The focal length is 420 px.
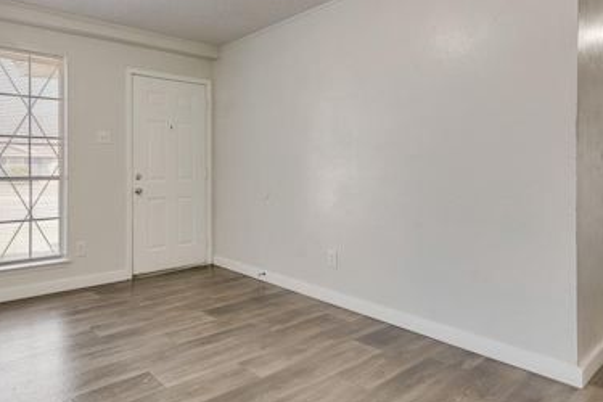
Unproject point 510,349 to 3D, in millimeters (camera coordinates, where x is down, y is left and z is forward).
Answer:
(824, -1135, 2768)

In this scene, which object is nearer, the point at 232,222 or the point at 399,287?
the point at 399,287

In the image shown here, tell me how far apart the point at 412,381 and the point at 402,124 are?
1.62 m

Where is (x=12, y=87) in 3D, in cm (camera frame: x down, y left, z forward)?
(-97, 249, 312)

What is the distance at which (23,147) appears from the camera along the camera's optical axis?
3.24 metres

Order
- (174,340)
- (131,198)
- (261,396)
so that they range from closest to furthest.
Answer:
(261,396), (174,340), (131,198)

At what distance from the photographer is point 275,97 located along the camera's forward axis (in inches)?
157

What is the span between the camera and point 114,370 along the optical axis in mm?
2257

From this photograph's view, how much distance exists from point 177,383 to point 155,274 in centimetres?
223

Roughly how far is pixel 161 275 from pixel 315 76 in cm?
251

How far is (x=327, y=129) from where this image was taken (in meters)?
3.59

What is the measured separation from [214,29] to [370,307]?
287 cm

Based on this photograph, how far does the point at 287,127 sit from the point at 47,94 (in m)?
2.23

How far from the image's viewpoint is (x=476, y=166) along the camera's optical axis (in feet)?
9.22

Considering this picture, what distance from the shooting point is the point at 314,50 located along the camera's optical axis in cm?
362

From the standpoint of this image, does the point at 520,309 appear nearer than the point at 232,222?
Yes

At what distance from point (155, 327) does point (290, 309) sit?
1072mm

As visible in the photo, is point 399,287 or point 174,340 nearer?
point 174,340

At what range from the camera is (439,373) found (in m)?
2.60

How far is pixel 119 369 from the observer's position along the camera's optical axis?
2.28 m

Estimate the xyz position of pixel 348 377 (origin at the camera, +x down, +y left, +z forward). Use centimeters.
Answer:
(94, -22, 246)

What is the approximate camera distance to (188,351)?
258cm

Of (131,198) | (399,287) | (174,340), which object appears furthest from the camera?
(131,198)
